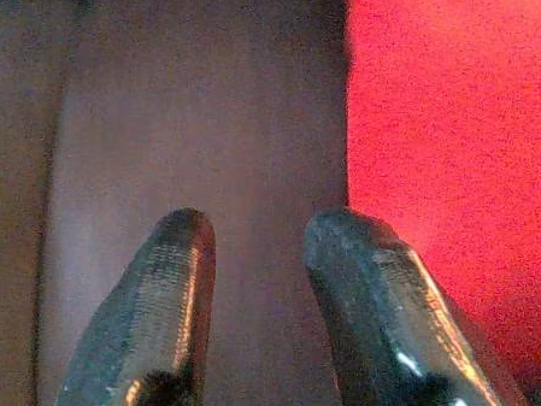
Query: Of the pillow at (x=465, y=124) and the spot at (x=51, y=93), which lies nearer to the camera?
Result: the pillow at (x=465, y=124)
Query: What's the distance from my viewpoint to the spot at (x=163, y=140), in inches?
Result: 13.6 in
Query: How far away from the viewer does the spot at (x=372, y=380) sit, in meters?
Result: 0.067 m
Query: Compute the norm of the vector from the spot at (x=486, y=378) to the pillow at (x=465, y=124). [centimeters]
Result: 21.5 cm
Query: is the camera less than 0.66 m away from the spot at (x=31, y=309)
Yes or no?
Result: yes
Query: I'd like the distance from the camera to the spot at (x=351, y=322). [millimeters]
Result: 74 mm
